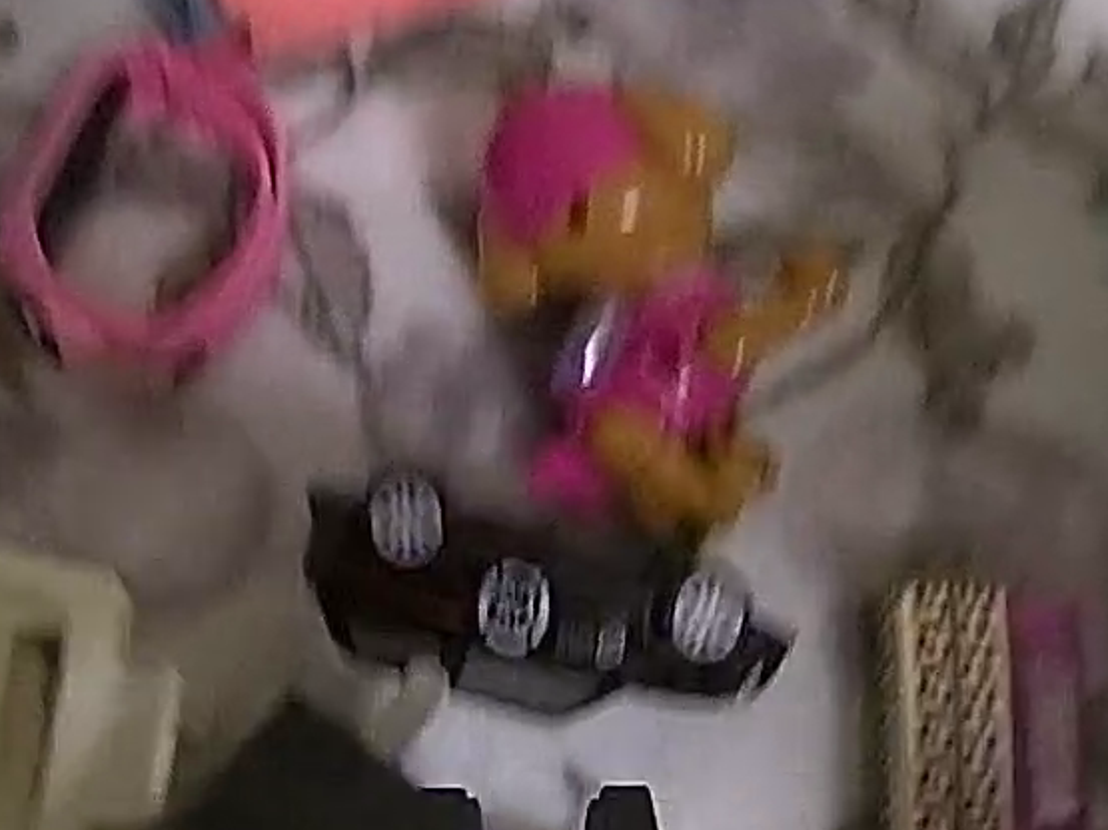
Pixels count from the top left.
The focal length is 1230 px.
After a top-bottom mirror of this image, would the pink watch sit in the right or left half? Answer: left
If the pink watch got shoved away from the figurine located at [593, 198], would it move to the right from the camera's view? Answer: no
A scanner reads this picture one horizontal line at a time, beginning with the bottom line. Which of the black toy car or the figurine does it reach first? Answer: the black toy car
